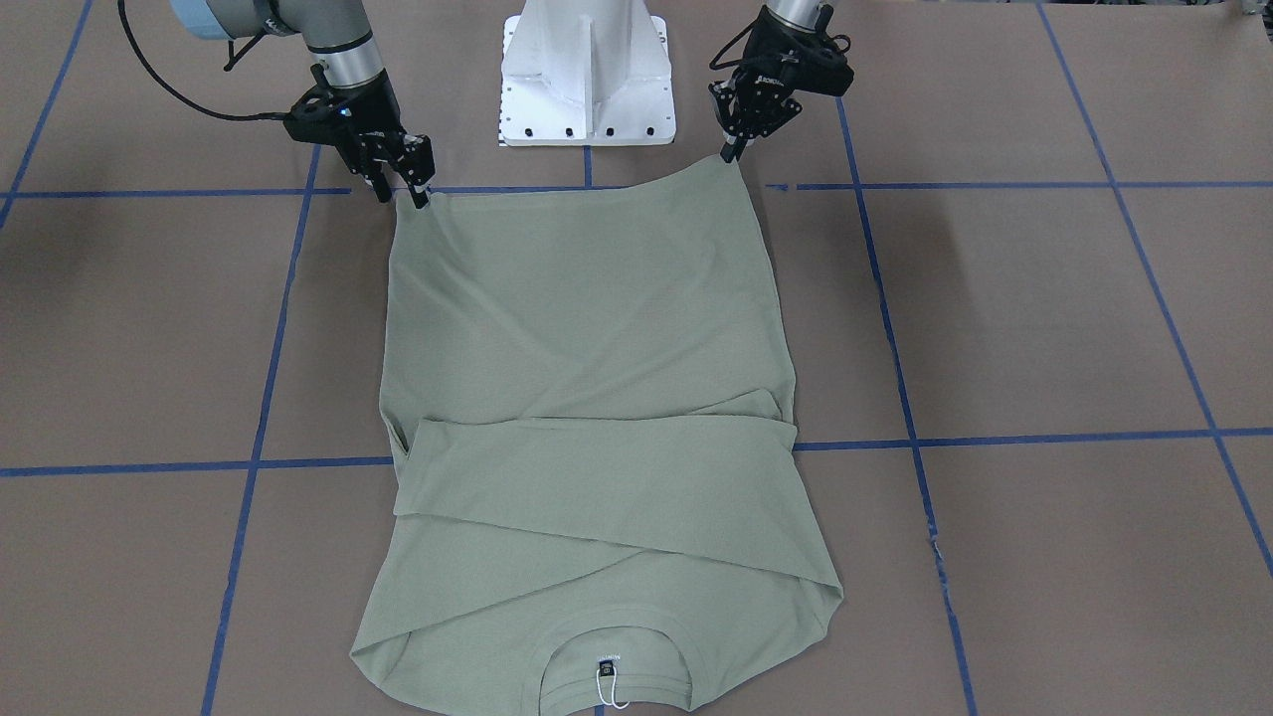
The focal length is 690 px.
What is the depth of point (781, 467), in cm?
80.1
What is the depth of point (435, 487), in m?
0.775
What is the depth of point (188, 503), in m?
0.784
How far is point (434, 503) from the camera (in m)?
0.771
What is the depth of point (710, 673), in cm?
72.5
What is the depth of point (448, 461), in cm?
79.1
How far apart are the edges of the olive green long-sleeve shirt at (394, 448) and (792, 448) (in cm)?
47.0
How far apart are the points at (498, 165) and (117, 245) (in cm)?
51.8
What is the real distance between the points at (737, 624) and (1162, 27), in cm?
127.1
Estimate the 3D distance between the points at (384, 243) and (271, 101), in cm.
32.1
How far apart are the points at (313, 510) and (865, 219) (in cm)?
83.0
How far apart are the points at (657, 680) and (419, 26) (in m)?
1.039
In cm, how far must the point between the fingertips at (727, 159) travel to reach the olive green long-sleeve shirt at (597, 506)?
47.3
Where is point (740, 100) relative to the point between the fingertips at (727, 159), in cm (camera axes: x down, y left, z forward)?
-4.8, -0.6, -7.4
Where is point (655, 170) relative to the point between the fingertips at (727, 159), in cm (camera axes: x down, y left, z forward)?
-1.9, 9.1, 11.9
